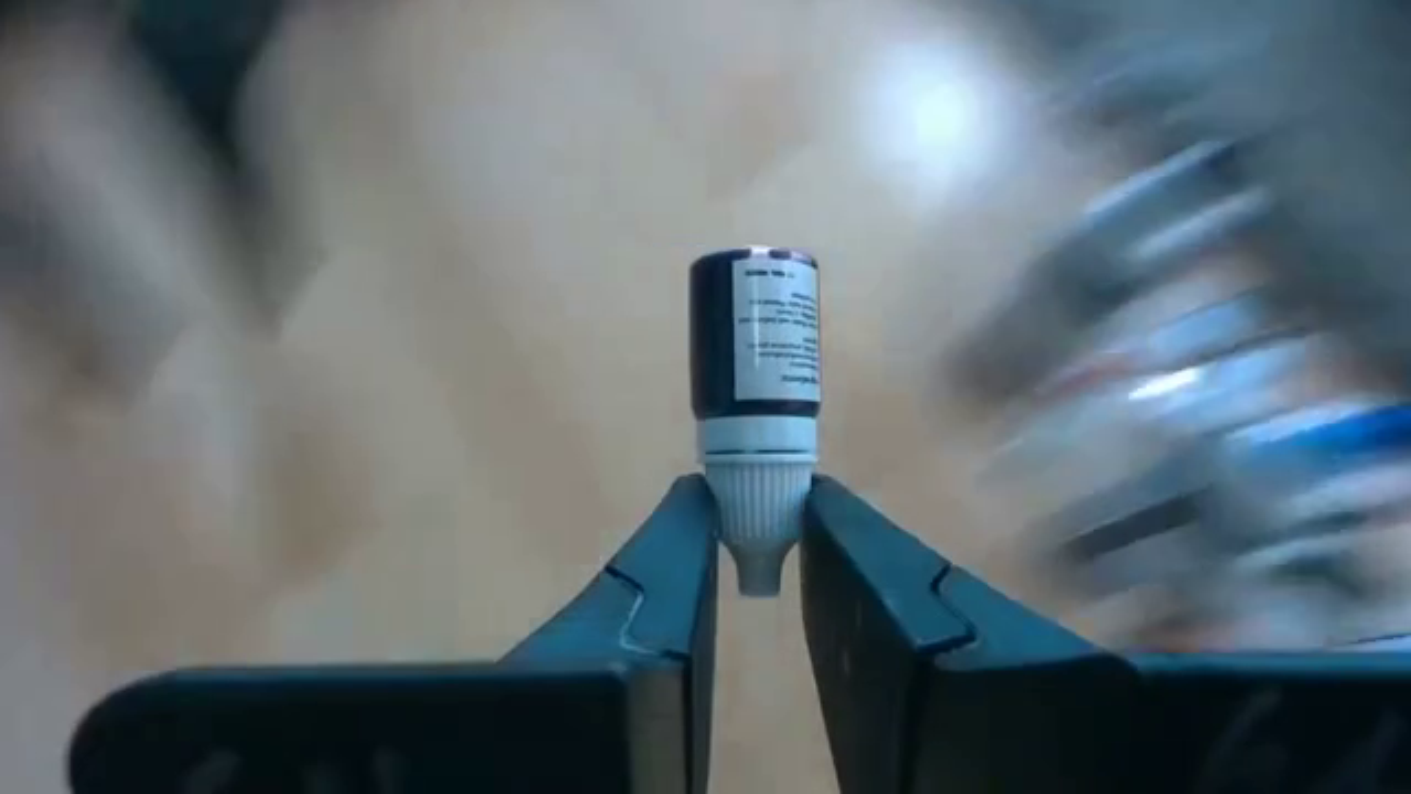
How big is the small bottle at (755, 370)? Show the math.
Actual span ≈ 4.6 cm
Endpoints: (755, 248), (755, 594)
Span in pixels = 594 − 248 = 346 px
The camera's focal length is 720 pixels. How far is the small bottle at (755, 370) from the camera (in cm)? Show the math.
Distance = focal length × actual span ÷ span in pixels = 720 × 4.6 ÷ 346 = 9.6 cm
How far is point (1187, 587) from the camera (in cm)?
25.5
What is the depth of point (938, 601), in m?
0.07
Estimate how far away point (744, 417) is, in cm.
9.4
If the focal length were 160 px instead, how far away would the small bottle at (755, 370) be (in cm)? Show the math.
Distance = focal length × actual span ÷ span in pixels = 160 × 4.6 ÷ 346 = 2.1 cm
